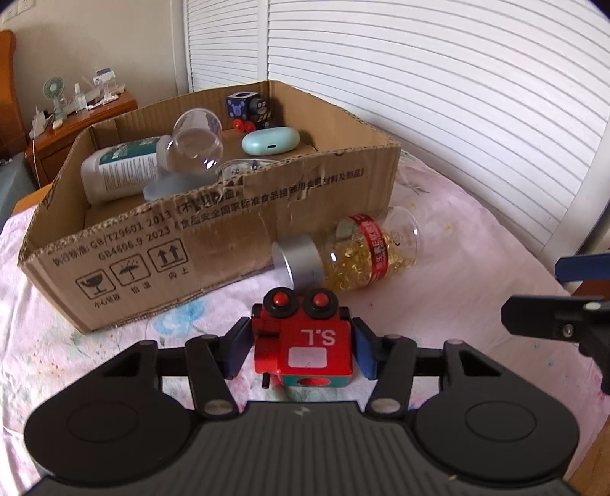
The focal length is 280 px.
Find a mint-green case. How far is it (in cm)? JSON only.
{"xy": [270, 140], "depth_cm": 26.3}
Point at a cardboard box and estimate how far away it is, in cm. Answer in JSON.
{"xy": [214, 244], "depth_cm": 15.7}
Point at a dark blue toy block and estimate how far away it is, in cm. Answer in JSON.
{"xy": [250, 108], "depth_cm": 30.5}
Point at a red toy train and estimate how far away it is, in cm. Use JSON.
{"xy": [305, 343], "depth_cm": 12.9}
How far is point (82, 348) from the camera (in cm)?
14.3
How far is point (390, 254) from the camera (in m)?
0.168
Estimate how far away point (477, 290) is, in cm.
19.1
